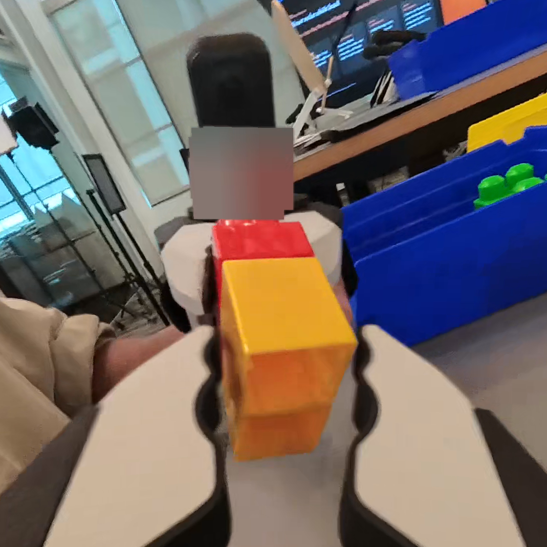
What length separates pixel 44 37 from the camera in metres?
4.804

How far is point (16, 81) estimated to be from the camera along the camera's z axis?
470.8 cm

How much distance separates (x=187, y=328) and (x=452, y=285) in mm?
245

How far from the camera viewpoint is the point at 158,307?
2259 mm

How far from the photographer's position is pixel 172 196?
5348mm

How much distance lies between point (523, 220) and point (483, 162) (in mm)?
220

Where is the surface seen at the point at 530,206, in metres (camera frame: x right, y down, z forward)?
(0.204, -0.048, 0.337)

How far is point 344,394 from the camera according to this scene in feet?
1.144

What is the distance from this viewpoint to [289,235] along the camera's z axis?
144 millimetres

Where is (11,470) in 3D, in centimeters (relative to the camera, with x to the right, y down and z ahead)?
(-17.0, 12.9, 25.2)

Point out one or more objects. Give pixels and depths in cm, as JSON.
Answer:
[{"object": "red block", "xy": [260, 241], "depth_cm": 14.0}, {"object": "yellow block", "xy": [281, 326], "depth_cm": 11.0}, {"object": "blue bin", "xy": [489, 262], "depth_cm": 35.2}]

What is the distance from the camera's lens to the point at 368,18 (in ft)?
12.210

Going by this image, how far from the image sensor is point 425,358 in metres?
0.351
